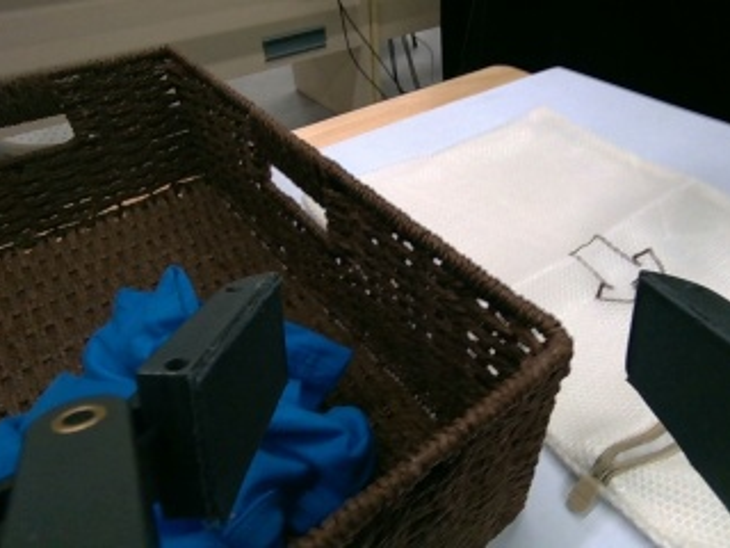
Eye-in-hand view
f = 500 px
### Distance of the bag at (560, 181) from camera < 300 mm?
no

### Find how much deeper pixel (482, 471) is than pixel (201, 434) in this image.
Depth difference is 93 mm.

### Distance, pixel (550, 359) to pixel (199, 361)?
Best guess: 112 mm.

